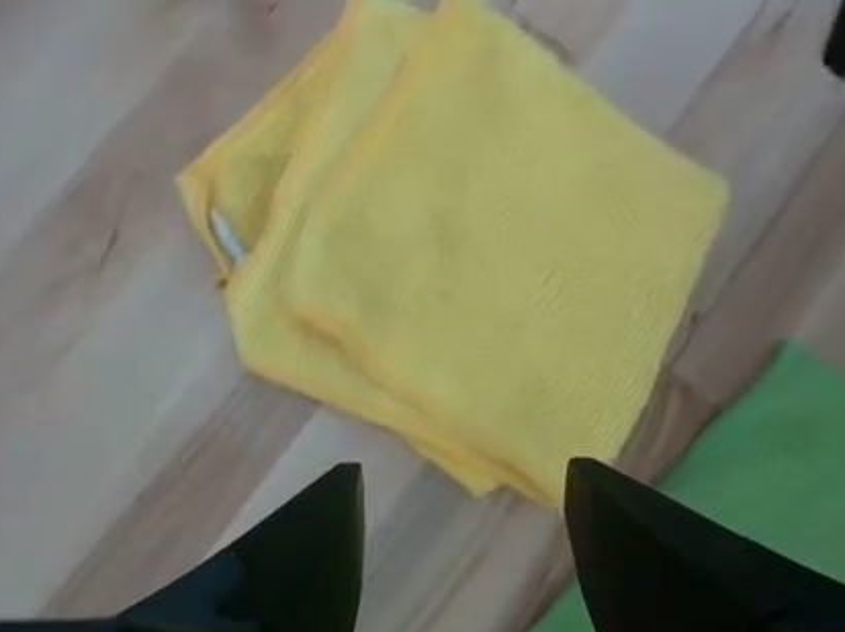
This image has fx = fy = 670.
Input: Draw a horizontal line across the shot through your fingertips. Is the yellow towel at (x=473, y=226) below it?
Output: No.
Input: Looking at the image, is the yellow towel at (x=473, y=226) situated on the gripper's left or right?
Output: Confirmed: right.
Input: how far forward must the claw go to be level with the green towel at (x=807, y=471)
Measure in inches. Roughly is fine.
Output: Approx. 5 in.
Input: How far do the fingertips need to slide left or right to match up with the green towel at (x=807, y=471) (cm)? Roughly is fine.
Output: Close to 14 cm right.
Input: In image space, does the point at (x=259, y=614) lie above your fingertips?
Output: No.
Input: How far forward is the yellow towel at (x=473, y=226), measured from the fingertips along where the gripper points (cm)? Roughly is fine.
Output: The yellow towel at (x=473, y=226) is 17 cm ahead.
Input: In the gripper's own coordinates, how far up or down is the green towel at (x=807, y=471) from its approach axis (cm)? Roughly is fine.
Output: Shift 6 cm down.
